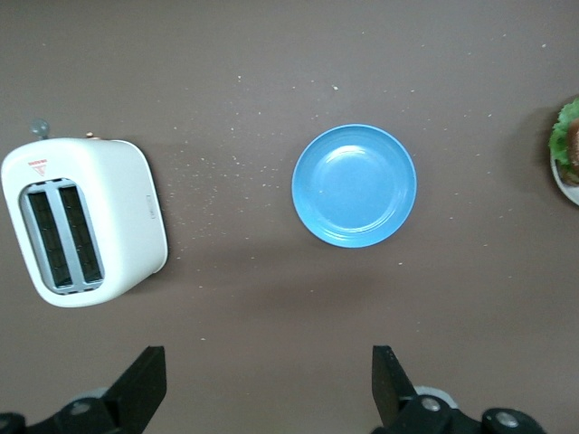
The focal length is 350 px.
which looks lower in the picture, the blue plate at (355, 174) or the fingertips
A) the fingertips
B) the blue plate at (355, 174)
A)

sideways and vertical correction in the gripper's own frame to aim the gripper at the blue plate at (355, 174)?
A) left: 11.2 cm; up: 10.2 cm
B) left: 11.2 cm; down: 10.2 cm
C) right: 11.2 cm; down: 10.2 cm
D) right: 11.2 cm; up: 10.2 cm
D)

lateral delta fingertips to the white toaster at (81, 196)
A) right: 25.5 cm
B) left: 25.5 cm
B)

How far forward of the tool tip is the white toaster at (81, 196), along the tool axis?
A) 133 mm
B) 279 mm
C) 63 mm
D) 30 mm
B)

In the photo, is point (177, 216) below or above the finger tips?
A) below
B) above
B)

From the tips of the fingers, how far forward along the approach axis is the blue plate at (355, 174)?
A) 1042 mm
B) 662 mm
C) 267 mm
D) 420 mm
D)

